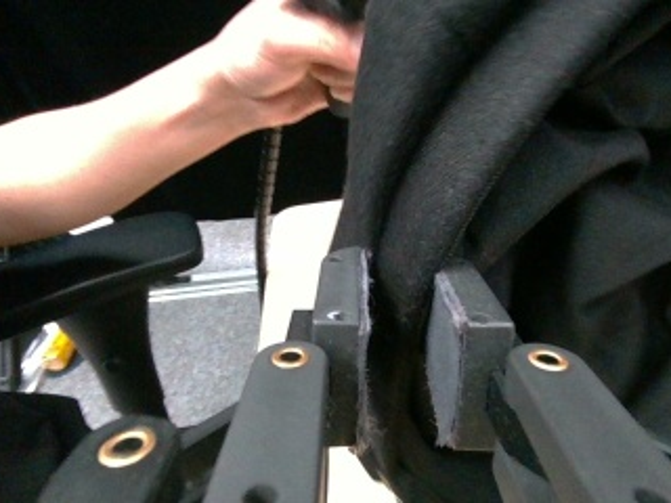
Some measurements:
1. Depth to the black chair armrest at (82, 260), please. Report lengths in inches. Digits only.
15.8
2. Pick the farther one: pixel (154, 151) or the cloth at (583, 158).
pixel (154, 151)
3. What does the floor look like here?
The floor is grey and speckled, like carpet.
4. Does pixel (131, 124) fall at a range of less than 6 inches from the camera? Yes or no?
No.
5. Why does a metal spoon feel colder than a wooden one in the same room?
Metal conducts heat away from your hand faster than wood does.
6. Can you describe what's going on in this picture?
A dark gripper with two padded jaws is positioned around a fold of black fabric. A person's bare forearm reaches in from the left, with the hand closed around something dark. Part of a black armrest and a grey floor can be seen below the arm.
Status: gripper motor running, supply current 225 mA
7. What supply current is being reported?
225 mA
8. Please tell me the depth of pixel (160, 365) as seen from the camera. Report lengths in inches. Digits only.
45.7
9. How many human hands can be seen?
Just one
